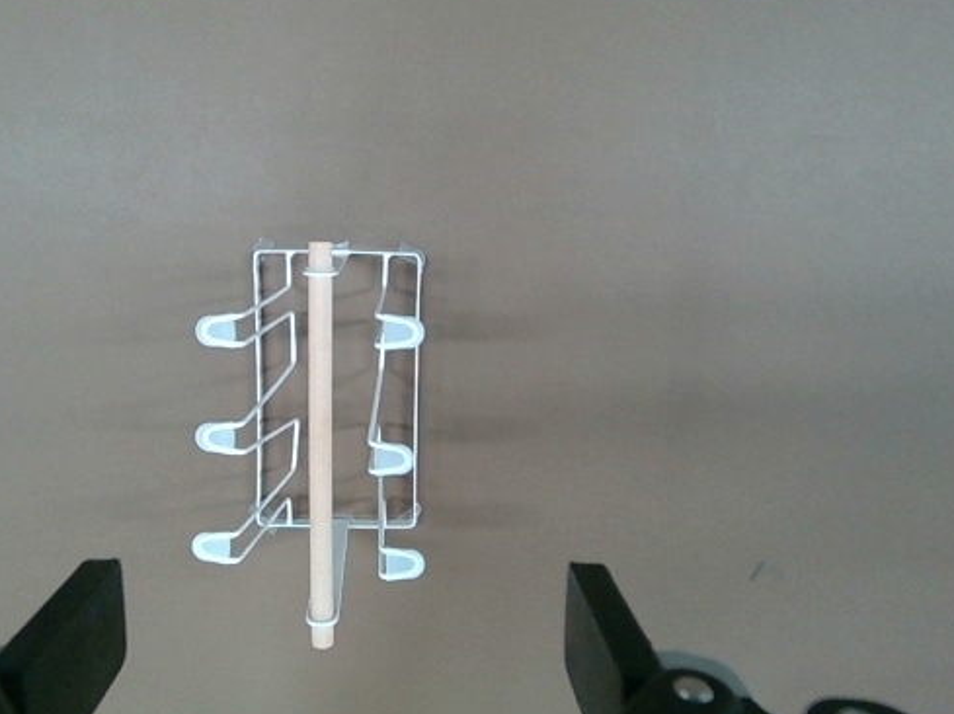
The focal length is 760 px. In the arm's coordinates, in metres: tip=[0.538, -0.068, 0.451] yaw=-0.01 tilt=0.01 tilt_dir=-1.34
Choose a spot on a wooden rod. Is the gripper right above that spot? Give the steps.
Wooden rod: at (318, 250)
Where the gripper would land: (379, 342)
Offset right in the image ~ -0.030 m
Offset up in the image ~ 0.077 m
Image right, in the arm's axes = (cos(yaw), sin(yaw)) = (cos(-0.01), sin(-0.01)) = (1.000, -0.010)
Image up, in the arm's axes = (-sin(yaw), cos(yaw)) = (0.010, 1.000)
Move = offset right * image right + offset up * image up = -0.030 * (1.000, -0.010) + 0.077 * (0.010, 1.000) = (-0.029, 0.077) m
New position = tip + move = (0.538, -0.068) + (-0.029, 0.077) = (0.509, 0.009) m
Distance to move = sqrt((-0.029)**2 + 0.077**2) = 0.082 m
Lined up (within 0.02 m)? 0.082 >= 0.02, so no
